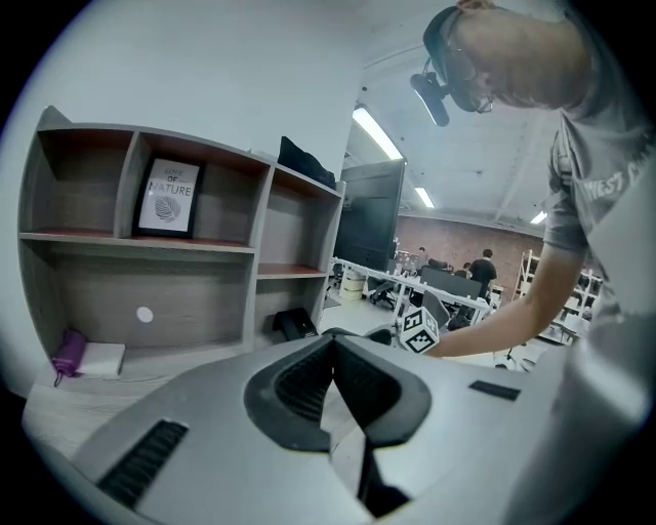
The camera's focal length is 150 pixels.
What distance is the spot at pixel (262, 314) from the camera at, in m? 0.546 m
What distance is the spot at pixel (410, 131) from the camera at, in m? 1.670 m
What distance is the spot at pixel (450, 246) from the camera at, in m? 3.752 m
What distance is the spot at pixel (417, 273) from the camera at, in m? 2.398 m
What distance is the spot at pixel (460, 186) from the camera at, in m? 2.532 m
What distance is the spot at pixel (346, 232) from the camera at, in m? 1.076 m
